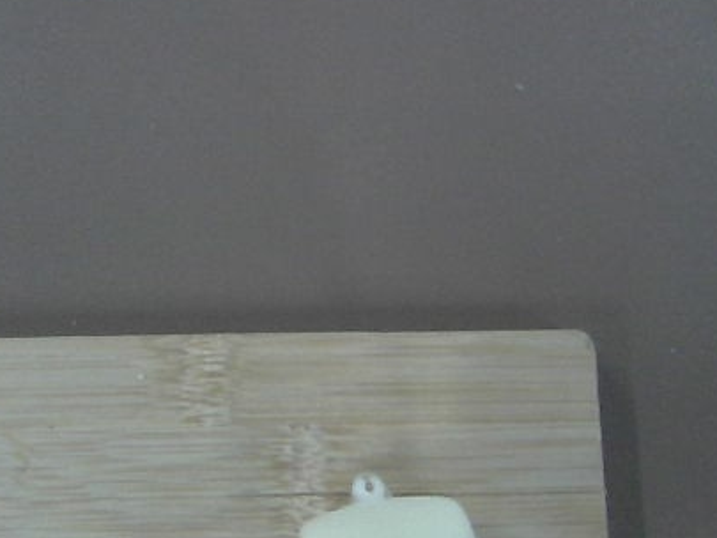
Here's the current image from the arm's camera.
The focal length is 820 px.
distance from camera to the point at x=581, y=13? Use a full sentence. Looking through the camera, the point at x=581, y=13 is about 20.9 cm away.
Length of the straight line joining the point at x=13, y=115 and the point at x=377, y=27? Use a full sentence. The point at x=13, y=115 and the point at x=377, y=27 sit about 9.5 cm from each other.
what depth is the point at x=485, y=276 at
Use a full sentence. The point at x=485, y=276 lies at roughly 20.1 cm from the camera.
Estimate the real-world distance between the point at x=581, y=13 and the point at x=337, y=192. Use a full sentence. A straight line from the point at x=581, y=13 to the point at x=337, y=192 would be 7.8 cm long.
Could you estimate how far the point at x=477, y=66 is from the camera? Use a full sentence. Looking through the camera, the point at x=477, y=66 is about 20.7 cm away.
Let me know the depth of the point at x=337, y=192. Use a full sentence. The distance from the camera to the point at x=337, y=192 is 20.4 cm.
